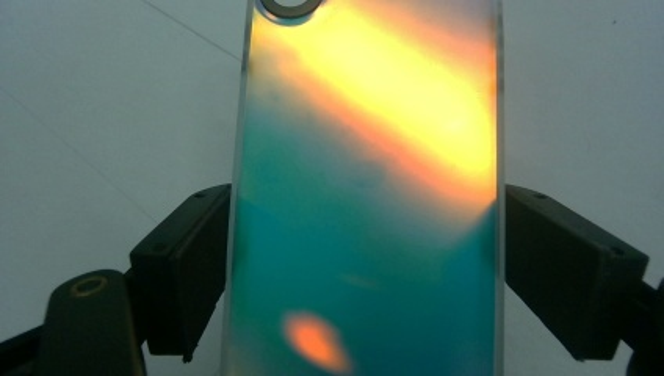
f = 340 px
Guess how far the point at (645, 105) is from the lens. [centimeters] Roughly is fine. 16 centimeters.
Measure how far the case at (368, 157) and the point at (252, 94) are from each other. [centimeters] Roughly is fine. 3 centimeters.
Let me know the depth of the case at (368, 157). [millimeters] 85 millimeters.
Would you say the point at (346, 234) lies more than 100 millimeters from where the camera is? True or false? False.
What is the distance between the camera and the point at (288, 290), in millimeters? 82 millimeters.
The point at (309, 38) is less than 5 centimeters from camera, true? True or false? False.
